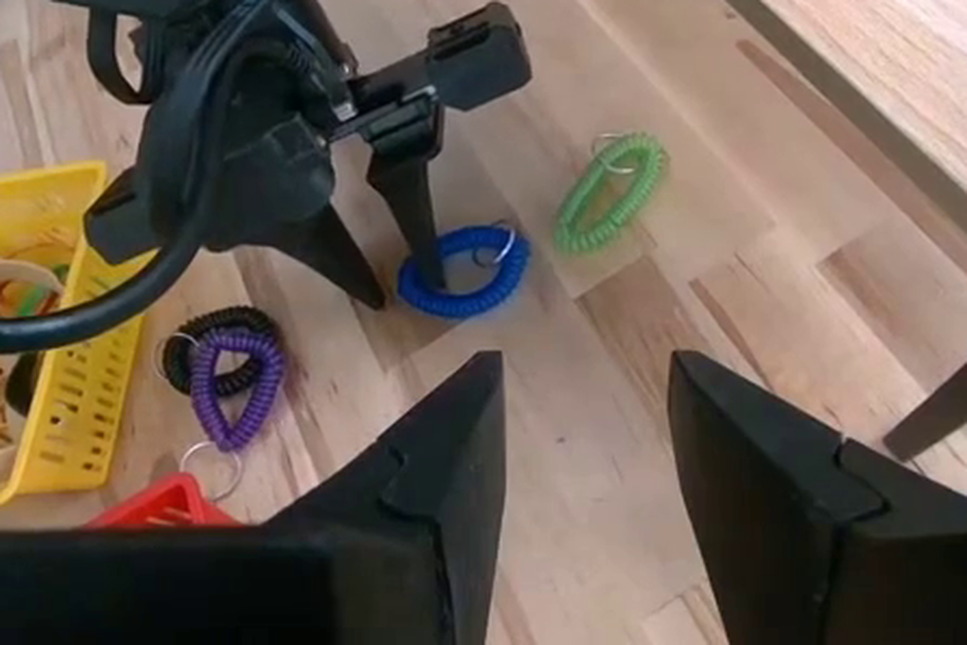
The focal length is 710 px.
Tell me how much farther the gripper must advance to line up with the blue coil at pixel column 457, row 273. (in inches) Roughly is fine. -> 8 inches
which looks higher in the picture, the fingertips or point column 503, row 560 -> The fingertips
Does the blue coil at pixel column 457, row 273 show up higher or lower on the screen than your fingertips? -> Higher
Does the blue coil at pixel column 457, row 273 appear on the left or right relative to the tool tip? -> Left
